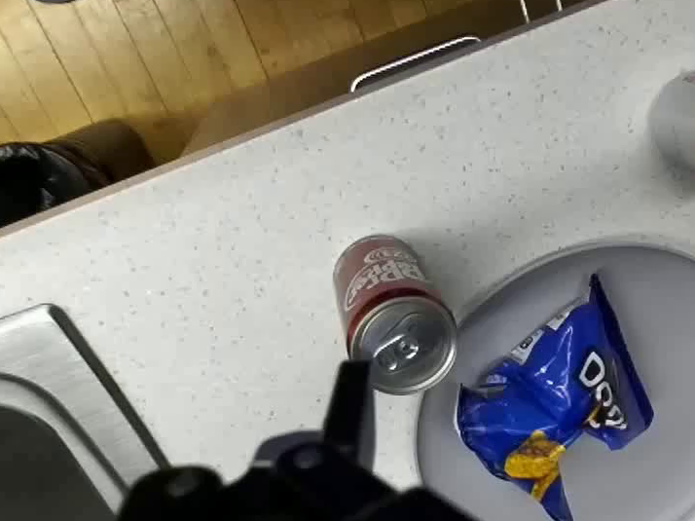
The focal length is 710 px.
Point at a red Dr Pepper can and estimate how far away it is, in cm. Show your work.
Location: (397, 318)
Endpoints: (346, 341), (436, 289)
Size in pixels = √((436 - 346)² + (341 - 289)²) = 104 px
Actual size ≈ 5.1 cm
Depth = focal length × actual size / size in pixels = 710 × 5.1 / 104 = 34.8 cm
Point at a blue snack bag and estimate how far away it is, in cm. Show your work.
Location: (562, 391)
Endpoints: (498, 476), (631, 362)
Size in pixels = √((631 - 498)² + (476 - 362)²) = 175 px
Actual size ≈ 11.2 cm
Depth = focal length × actual size / size in pixels = 710 × 11.2 / 175 = 45.4 cm
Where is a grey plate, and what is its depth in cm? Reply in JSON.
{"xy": [635, 489], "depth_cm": 55.2}
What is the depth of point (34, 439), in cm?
45.3
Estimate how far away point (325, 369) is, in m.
0.46
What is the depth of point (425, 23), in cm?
117.0
